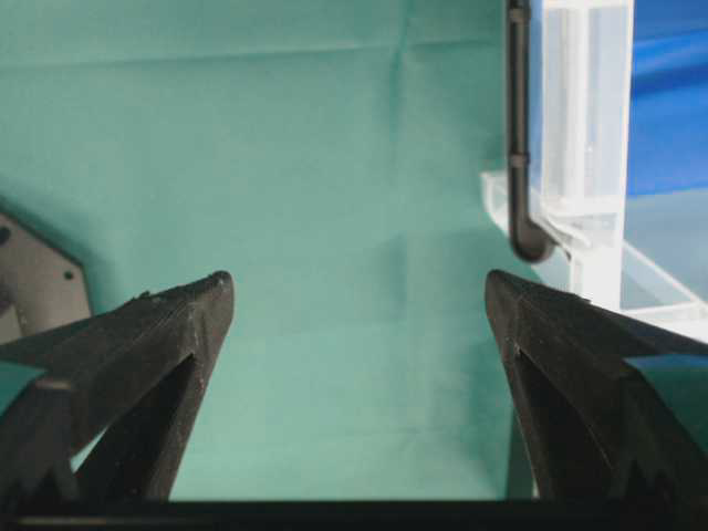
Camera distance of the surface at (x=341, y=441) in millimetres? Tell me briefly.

Around 461 mm.

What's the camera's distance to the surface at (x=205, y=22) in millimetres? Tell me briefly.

367 mm, roughly.

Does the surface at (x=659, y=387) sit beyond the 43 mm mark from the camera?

yep

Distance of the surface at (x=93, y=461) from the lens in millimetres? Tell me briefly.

I'd estimate 127 mm.

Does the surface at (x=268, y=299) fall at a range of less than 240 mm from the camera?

nope

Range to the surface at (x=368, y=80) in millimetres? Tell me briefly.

The camera is 384 mm from the surface at (x=368, y=80).

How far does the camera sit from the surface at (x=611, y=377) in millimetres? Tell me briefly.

Roughly 100 mm.

